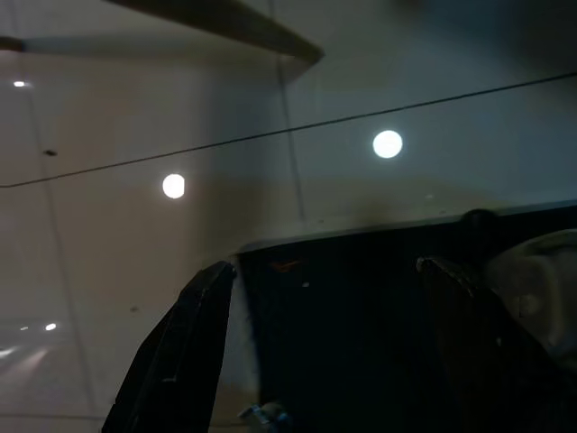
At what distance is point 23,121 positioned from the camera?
33.38 inches

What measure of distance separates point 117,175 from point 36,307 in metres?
0.38

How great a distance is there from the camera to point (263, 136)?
28.00 inches

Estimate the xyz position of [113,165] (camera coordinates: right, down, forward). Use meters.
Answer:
(-0.399, -0.114, 0.816)

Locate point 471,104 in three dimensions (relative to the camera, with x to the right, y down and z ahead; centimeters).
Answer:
(30.2, -18.9, 61.5)

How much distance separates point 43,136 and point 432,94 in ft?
2.74

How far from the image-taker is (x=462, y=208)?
24.95 inches

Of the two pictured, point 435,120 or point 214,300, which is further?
point 435,120

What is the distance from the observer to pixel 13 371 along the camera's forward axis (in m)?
0.88

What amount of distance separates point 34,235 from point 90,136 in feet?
0.89

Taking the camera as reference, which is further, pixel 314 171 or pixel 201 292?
pixel 314 171

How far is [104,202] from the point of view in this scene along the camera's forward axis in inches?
32.26

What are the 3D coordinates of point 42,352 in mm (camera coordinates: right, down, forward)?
(-590, 321, 864)

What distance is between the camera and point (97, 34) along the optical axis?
806mm

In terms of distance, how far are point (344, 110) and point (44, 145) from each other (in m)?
0.68

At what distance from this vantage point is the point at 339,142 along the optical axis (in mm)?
672

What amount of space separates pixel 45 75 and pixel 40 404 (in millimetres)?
769

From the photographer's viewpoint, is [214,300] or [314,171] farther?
[314,171]

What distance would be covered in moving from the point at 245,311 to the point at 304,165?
0.30 meters

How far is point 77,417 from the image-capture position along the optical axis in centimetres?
86.2

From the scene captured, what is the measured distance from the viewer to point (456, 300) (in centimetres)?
9.2
